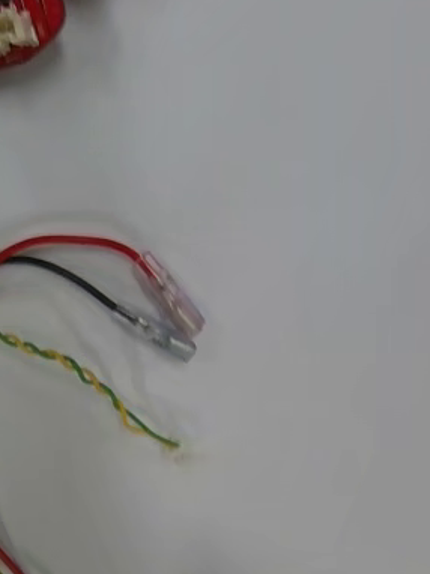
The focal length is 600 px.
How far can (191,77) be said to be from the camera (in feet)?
0.43

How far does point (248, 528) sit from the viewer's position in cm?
16.0

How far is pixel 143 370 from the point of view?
145 millimetres

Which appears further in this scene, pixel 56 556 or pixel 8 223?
pixel 56 556

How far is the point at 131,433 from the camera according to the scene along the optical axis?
14.9cm

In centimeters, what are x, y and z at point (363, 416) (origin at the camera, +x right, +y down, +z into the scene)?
(3.8, 3.4, 15.7)

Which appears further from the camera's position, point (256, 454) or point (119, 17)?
point (256, 454)

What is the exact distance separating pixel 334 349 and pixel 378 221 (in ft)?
0.10

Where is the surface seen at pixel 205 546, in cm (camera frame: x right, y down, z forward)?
(-0.2, 7.2, 16.0)

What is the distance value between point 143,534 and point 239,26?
0.13m

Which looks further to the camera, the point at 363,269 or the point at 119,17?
the point at 363,269

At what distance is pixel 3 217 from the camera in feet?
0.43

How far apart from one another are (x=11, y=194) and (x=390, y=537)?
137 mm

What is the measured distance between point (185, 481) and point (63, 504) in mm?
33

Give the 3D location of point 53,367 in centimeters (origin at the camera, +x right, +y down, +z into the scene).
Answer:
(-4.0, 2.0, 14.2)

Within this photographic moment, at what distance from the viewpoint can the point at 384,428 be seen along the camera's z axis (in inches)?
6.25

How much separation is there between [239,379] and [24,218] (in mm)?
65

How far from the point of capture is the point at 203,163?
13.6 centimetres

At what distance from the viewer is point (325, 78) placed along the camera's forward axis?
136 mm

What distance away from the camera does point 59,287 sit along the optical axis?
137 mm

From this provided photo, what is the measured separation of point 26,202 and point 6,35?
35 millimetres
